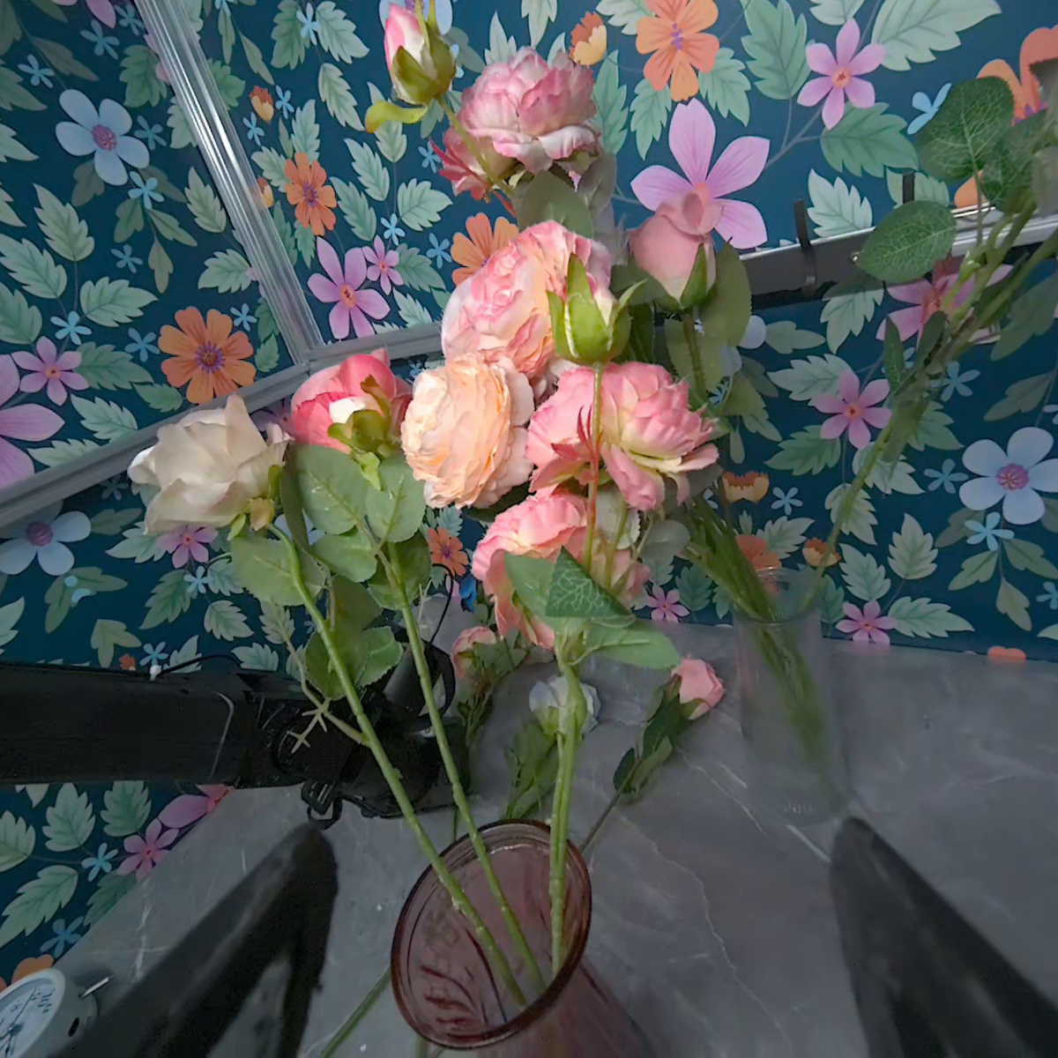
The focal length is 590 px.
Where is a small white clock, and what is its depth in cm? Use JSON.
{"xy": [39, 1011], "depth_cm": 50.4}
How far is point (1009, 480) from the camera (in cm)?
54.4
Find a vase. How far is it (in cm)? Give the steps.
Pixel: (792, 725)
Edges: (740, 714), (834, 701)
Size in pixels = √((834 - 740)² + (714 - 701)²) = 95 px
Physical size ≈ 7.4 cm
Distance = focal length · physical size / size in pixels = 590 · 7.4 / 95 = 46.0 cm
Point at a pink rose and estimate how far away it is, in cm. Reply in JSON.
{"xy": [468, 413], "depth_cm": 26.5}
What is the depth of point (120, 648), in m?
0.698
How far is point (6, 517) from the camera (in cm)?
59.1
